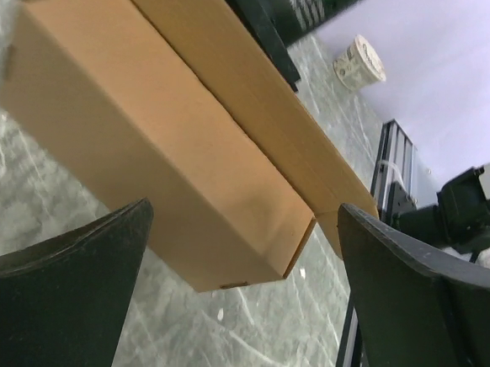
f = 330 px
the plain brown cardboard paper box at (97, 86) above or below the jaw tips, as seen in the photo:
Above.
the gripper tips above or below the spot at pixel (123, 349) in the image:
Above.
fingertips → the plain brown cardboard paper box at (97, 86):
8.3 centimeters.
